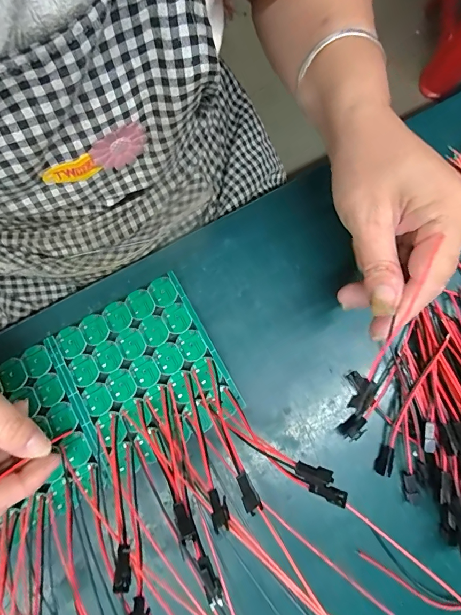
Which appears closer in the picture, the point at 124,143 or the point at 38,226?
the point at 124,143

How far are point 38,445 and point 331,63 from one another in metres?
0.304

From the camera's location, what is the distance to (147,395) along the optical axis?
269mm

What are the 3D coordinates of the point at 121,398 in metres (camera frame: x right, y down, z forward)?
(-0.076, 0.062, 0.268)

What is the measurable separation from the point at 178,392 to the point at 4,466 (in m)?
0.115

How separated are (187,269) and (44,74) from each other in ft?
0.505

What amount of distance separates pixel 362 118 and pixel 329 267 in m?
0.113

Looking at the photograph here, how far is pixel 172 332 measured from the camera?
27.5 centimetres

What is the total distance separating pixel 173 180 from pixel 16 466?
256mm

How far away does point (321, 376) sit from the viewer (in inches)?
11.13

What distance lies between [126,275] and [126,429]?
10.9cm

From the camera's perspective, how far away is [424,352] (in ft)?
0.912

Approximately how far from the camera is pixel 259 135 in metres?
0.436

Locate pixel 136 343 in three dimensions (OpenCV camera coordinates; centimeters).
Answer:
(-6.7, 2.5, 27.4)

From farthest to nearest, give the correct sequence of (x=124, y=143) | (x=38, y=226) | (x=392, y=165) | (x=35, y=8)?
(x=38, y=226) → (x=124, y=143) → (x=392, y=165) → (x=35, y=8)

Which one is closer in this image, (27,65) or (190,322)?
(27,65)

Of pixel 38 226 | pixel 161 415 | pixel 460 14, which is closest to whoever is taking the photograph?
pixel 161 415

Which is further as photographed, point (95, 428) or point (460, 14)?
point (460, 14)

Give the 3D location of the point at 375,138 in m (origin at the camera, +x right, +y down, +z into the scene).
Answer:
(0.082, -0.096, 0.210)

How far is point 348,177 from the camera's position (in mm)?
215

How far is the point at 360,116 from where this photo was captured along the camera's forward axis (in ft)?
0.705

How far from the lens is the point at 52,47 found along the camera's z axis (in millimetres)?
160

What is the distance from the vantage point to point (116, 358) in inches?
10.70
